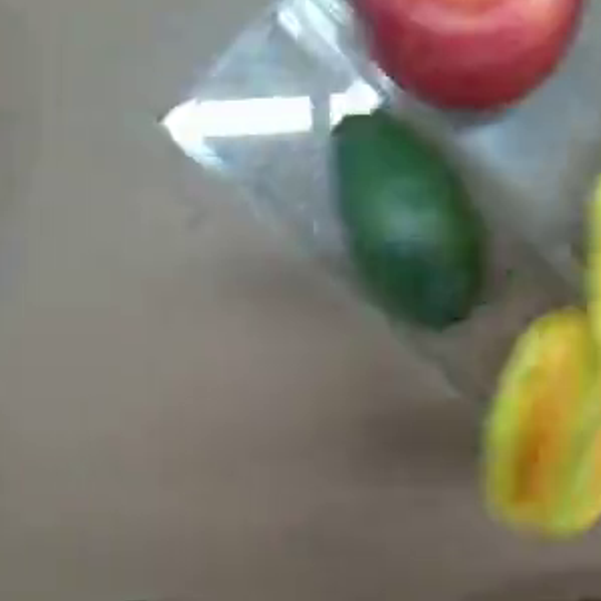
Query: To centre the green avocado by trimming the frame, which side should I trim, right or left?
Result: left
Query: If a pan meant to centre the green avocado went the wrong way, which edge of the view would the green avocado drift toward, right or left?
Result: right
